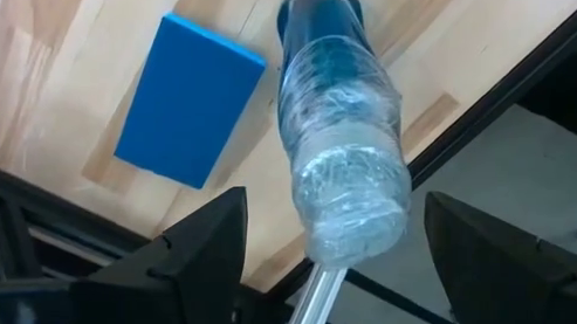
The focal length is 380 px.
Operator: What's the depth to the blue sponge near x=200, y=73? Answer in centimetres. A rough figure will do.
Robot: About 23cm from the camera.
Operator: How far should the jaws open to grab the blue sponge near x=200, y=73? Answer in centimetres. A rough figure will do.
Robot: It's about 6cm across.
